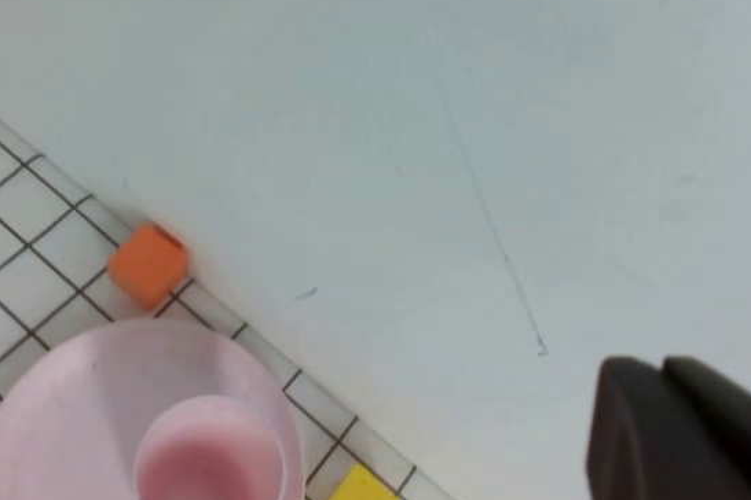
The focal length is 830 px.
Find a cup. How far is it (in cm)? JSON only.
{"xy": [207, 458], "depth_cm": 51.5}
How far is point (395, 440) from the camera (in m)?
0.55
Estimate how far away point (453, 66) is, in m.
0.29
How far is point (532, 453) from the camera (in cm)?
44.8
